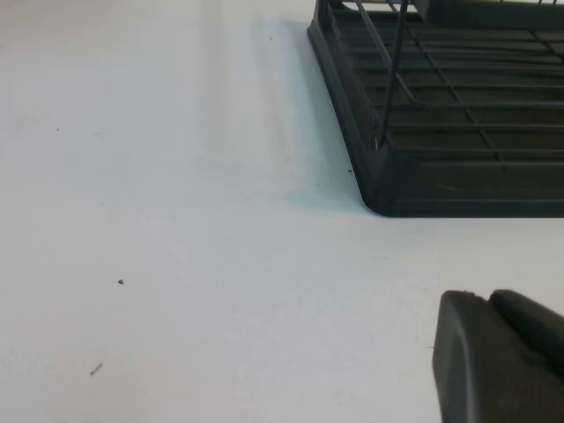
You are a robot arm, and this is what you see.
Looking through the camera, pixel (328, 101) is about 466 mm away.
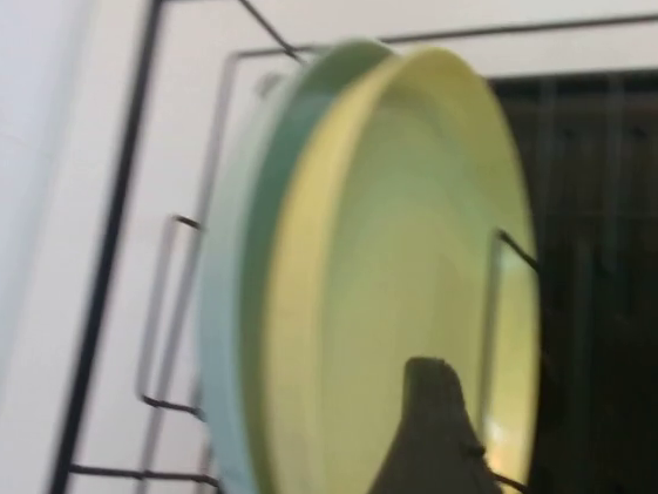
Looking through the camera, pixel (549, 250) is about 341 mm away.
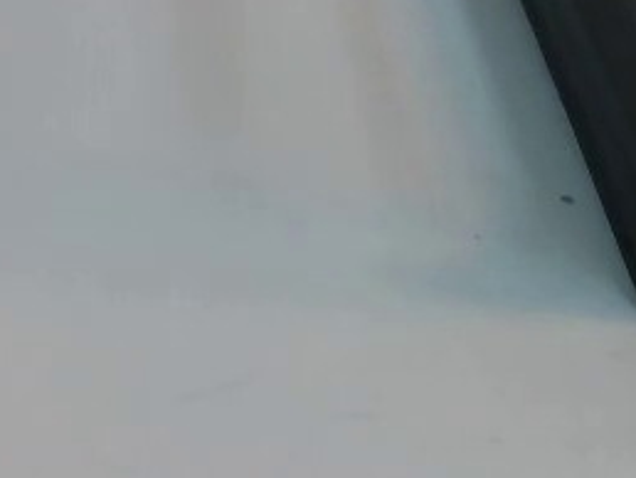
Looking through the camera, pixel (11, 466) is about 308 mm away.
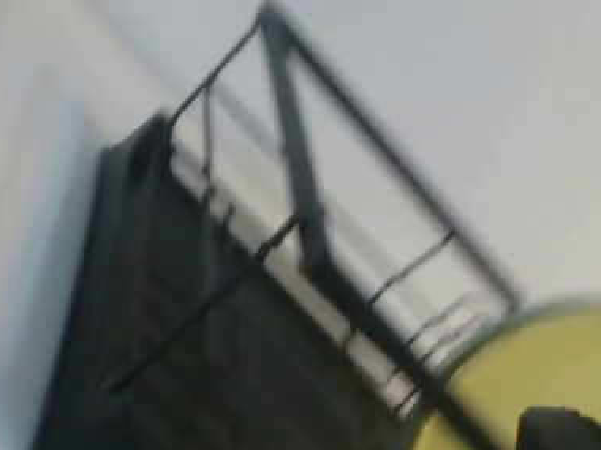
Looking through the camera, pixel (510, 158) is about 825 mm away.
